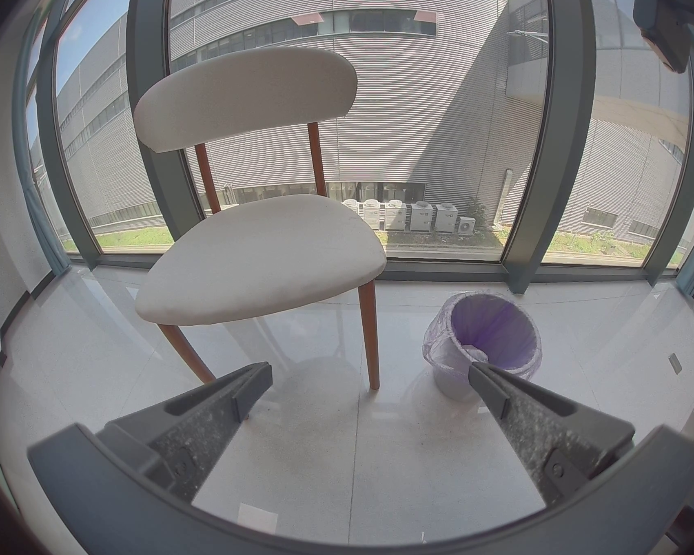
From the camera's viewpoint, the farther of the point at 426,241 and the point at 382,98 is the point at 426,241.
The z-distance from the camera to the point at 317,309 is 80.1cm.
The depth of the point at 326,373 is 60.3cm.
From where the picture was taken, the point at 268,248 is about 30.9cm away.
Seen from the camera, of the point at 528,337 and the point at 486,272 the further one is the point at 486,272.
